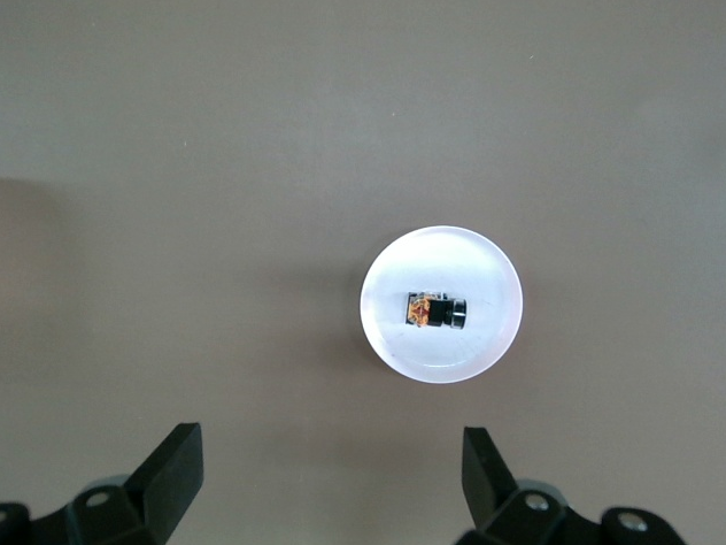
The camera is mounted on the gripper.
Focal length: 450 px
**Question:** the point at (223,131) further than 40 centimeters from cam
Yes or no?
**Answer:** yes

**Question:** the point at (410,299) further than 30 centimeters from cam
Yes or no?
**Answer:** yes

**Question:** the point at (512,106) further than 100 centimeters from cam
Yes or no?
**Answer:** no

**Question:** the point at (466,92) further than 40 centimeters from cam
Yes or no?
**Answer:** yes

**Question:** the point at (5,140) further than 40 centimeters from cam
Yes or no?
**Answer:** yes

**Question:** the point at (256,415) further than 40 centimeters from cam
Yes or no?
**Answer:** yes

